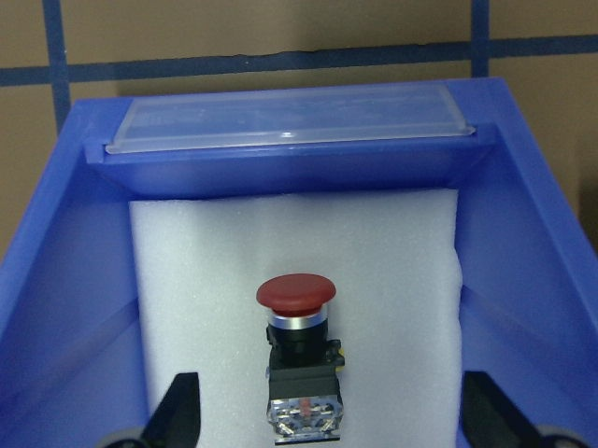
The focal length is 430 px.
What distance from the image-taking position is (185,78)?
245mm

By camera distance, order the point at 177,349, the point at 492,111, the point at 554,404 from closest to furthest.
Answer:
the point at 554,404, the point at 492,111, the point at 177,349

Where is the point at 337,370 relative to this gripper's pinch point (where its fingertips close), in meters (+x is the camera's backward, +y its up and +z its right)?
(-0.048, -0.012, 0.005)

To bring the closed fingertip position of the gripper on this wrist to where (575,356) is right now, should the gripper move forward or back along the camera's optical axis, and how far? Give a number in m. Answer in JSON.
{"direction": "back", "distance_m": 0.023}

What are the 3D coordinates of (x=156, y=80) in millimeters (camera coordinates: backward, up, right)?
(-245, 82, -82)

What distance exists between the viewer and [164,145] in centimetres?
18.7

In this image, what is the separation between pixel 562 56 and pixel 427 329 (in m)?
0.17

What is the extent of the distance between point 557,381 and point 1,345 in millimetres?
181

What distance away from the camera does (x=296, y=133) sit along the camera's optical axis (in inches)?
7.39

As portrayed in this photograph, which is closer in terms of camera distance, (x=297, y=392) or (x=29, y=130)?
(x=297, y=392)

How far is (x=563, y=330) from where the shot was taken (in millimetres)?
143

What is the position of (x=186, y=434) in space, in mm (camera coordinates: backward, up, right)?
(-129, -62, -34)

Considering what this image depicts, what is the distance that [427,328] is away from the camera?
23.3 cm

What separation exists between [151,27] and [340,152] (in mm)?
138

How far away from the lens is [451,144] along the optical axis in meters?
0.18

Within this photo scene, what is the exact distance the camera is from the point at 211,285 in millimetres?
230

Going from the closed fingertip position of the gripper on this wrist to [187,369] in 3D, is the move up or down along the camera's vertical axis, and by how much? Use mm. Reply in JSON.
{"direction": "down", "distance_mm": 21}

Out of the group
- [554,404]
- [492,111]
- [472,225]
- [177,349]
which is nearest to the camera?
[554,404]

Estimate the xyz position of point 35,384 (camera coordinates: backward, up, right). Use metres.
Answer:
(-0.148, -0.054, -0.091)

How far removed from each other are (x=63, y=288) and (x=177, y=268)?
67 mm

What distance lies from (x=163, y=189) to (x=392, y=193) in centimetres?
11.7

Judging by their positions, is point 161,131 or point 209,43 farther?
point 209,43

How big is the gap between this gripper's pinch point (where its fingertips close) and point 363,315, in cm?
7.6

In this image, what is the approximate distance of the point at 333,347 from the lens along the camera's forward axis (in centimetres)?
22.1

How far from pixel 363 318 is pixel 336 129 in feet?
0.34

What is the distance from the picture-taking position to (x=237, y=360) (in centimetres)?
23.7
